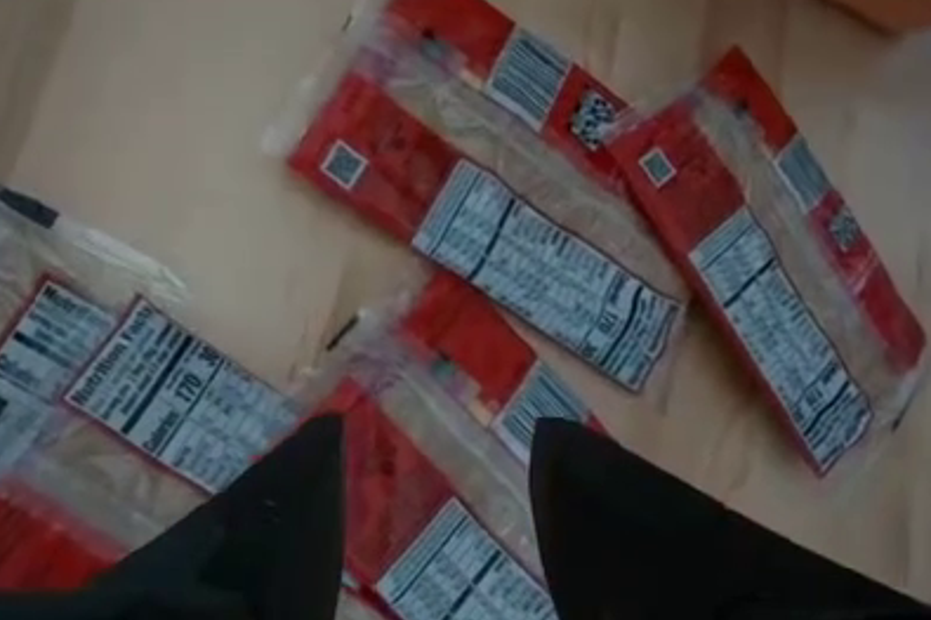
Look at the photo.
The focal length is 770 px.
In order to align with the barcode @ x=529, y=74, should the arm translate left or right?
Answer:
Right.
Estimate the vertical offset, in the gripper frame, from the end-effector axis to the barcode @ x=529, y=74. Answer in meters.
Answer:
Up: 0.045 m.
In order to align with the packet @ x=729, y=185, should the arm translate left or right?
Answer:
Right.
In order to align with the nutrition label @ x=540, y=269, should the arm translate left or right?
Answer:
Right.
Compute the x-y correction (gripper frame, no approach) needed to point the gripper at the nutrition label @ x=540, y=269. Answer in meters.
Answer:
Right: 0.048 m; down: 0.023 m.
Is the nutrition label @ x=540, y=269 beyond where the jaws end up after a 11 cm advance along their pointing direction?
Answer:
Yes.
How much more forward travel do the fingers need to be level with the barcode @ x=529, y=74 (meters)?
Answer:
0.210 m.
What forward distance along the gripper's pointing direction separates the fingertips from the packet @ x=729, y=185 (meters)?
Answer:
0.212 m.
